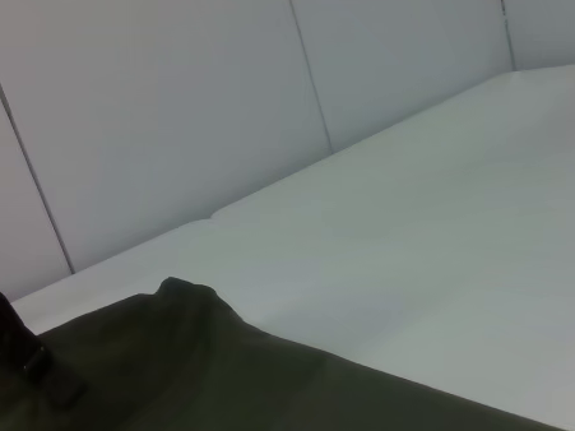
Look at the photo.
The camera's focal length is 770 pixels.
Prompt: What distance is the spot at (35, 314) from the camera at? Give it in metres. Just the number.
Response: 0.750

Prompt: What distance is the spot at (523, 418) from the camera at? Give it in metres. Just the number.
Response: 0.360

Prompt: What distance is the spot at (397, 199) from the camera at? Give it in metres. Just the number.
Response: 0.761

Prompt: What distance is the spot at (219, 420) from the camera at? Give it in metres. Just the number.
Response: 0.444

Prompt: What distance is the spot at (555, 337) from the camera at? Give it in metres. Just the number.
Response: 0.424

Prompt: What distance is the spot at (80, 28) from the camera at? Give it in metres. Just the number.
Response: 0.850

